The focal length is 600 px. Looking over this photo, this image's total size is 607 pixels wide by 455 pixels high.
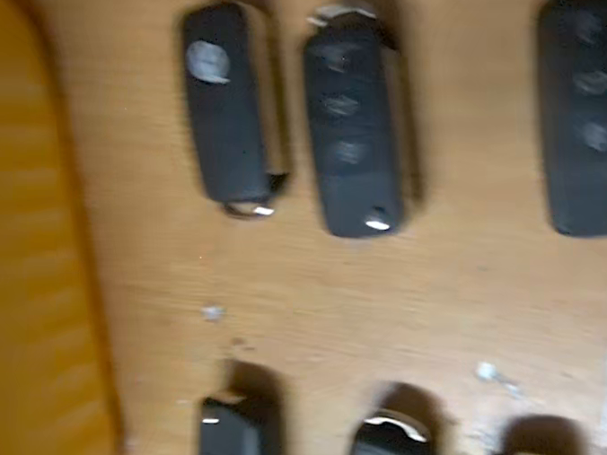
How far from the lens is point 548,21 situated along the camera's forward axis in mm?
147

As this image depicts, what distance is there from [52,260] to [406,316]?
148 mm

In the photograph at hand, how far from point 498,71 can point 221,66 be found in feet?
0.31

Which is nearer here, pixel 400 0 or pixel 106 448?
pixel 400 0

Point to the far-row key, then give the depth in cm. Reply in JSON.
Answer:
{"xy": [600, 112], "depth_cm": 14.2}

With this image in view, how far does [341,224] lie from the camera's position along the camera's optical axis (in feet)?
0.65

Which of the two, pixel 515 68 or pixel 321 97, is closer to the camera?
pixel 515 68

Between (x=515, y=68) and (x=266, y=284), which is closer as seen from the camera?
(x=515, y=68)

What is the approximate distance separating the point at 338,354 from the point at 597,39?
14.1 centimetres

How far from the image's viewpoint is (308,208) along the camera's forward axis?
8.94 inches

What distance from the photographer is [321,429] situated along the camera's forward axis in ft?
0.80

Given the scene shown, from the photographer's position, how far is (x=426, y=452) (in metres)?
0.20

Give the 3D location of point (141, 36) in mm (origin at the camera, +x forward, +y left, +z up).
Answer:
(259, 56, 68)

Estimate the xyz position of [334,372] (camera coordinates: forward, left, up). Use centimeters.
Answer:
(23.4, -1.4, -5.1)

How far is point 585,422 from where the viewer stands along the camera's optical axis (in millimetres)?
177

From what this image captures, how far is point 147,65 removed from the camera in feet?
0.85

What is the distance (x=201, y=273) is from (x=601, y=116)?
0.17 m

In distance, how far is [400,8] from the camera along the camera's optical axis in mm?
190
